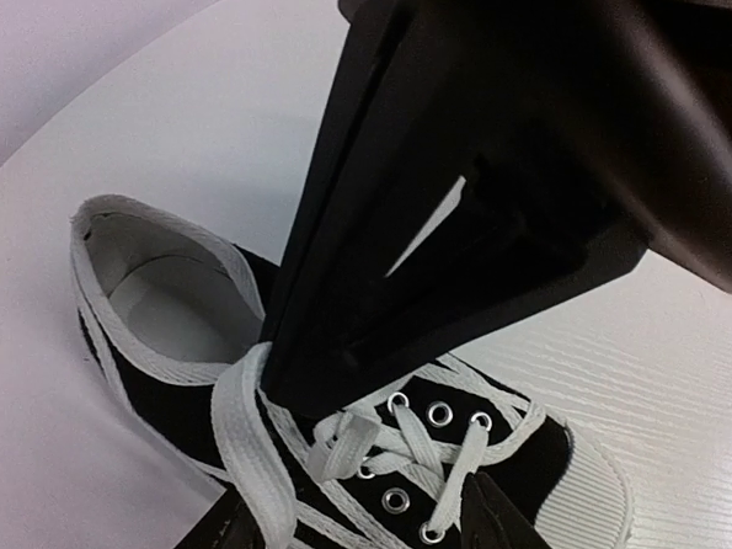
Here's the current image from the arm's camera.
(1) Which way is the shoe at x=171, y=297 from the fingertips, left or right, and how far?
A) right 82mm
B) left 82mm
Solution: B
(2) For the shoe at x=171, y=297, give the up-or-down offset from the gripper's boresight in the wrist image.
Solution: up 10mm
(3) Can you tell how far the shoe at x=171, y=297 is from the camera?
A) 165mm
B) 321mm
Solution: A
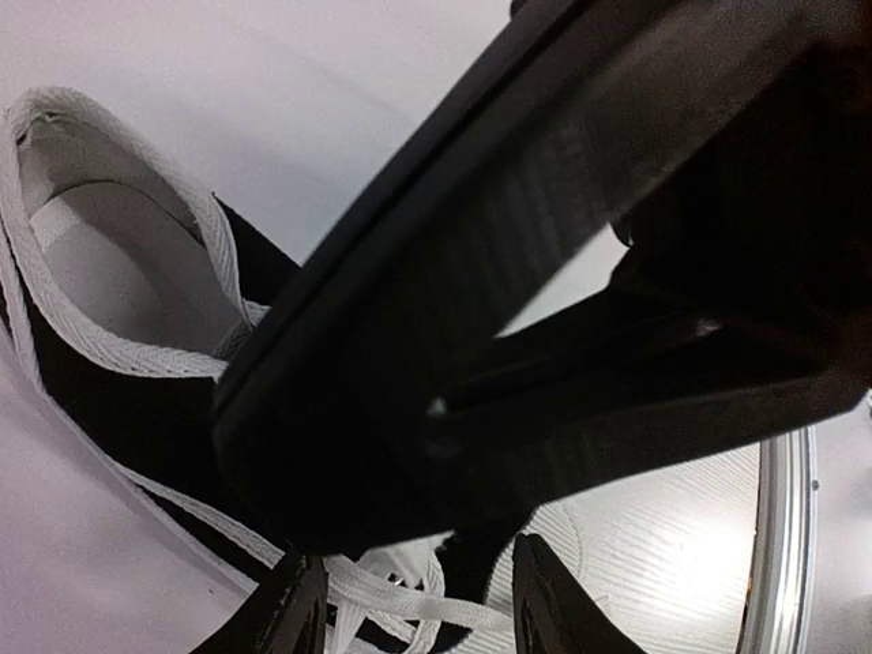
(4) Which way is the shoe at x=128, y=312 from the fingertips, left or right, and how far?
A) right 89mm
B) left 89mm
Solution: B
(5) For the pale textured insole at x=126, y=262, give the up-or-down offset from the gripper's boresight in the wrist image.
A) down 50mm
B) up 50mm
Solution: B
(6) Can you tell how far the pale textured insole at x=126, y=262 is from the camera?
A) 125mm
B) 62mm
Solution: A
